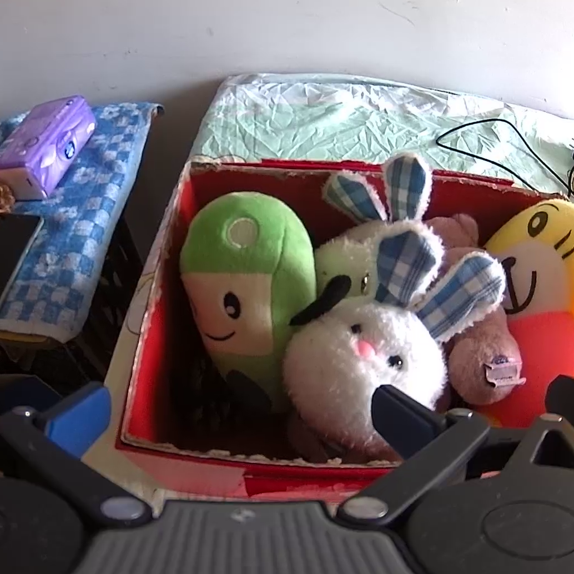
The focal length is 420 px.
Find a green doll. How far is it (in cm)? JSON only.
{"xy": [251, 273], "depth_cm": 20.4}
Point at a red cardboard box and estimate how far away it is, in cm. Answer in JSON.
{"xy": [151, 307], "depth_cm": 20.4}
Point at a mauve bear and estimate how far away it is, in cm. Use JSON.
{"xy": [484, 357], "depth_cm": 18.1}
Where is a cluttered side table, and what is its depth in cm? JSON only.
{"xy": [79, 207], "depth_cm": 46.4}
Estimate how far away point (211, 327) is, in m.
0.224
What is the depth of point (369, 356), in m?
0.177
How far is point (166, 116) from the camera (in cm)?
70.2
